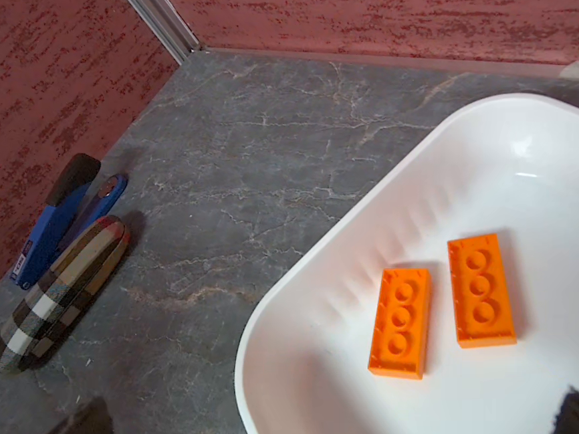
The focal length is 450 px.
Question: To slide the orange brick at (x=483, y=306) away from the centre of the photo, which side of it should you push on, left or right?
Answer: Left.

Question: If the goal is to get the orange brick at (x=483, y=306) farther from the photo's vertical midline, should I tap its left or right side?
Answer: Left.

